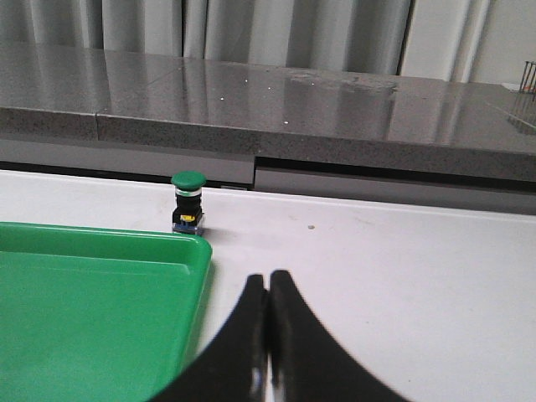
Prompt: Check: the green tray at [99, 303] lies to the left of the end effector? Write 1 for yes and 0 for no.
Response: 1

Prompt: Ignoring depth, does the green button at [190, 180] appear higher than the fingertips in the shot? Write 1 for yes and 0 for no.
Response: 1.

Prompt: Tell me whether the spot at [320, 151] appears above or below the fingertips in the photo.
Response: The spot at [320, 151] appears above the fingertips in the photo.

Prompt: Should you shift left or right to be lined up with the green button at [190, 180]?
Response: Confirmed: left.

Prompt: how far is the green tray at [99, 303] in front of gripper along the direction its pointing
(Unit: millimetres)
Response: 228 millimetres forward.

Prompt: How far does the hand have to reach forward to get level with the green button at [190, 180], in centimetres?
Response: Looks like 34.3 centimetres.

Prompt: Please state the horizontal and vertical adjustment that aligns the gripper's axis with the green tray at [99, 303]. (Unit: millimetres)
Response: It's 157 millimetres left and 161 millimetres down.

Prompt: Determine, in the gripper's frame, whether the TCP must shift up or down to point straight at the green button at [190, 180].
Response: Move the gripper down.

